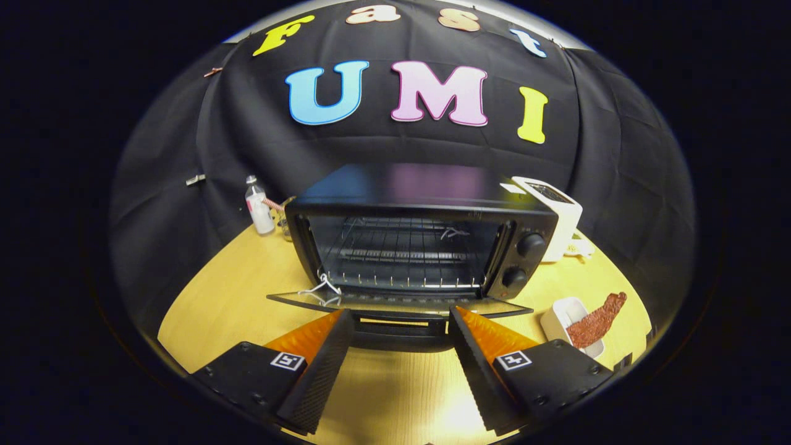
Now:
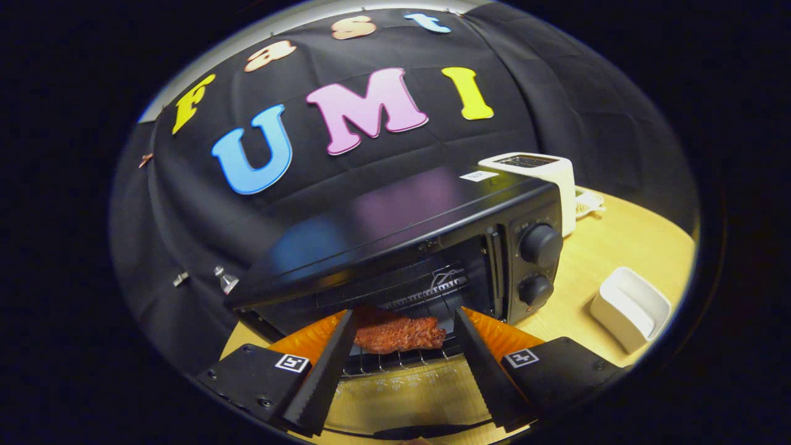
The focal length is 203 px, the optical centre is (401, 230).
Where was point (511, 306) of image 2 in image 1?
[494, 284]
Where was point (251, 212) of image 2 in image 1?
[298, 139]
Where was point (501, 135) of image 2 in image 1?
[541, 162]
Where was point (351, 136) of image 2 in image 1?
[417, 110]
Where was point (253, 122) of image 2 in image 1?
[336, 67]
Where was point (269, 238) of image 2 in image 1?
[300, 170]
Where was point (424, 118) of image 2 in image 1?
[483, 121]
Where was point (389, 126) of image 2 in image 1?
[452, 115]
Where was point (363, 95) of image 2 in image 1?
[443, 82]
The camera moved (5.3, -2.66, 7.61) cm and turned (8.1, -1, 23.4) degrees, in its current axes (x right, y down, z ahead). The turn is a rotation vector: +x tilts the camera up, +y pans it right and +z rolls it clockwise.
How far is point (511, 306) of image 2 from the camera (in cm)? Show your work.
Same point in image 1: (494, 284)
Lens distortion: too large to triangulate
Estimated depth ~ 15.7 cm
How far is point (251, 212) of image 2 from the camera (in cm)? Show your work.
Same point in image 1: (298, 139)
Lens distortion: too large to triangulate
Estimated depth ~ 56.7 cm
